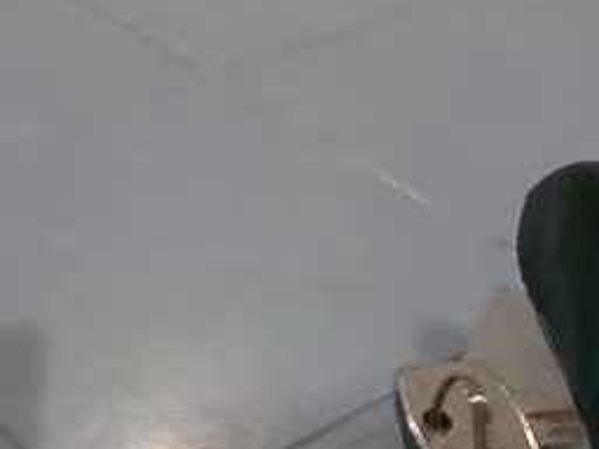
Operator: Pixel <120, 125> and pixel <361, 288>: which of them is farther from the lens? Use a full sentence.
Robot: Of pixel <120, 125> and pixel <361, 288>, the more distant from the viewpoint is pixel <120, 125>.
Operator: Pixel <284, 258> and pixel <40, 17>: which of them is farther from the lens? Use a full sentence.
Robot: Of pixel <284, 258> and pixel <40, 17>, the more distant from the viewpoint is pixel <40, 17>.
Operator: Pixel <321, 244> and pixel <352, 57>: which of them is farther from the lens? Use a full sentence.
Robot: Of pixel <321, 244> and pixel <352, 57>, the more distant from the viewpoint is pixel <352, 57>.
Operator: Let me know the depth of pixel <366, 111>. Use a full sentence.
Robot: In this image, the depth of pixel <366, 111> is roughly 260 millimetres.
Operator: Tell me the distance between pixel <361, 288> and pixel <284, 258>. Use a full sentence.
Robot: Pixel <361, 288> and pixel <284, 258> are 18 millimetres apart.
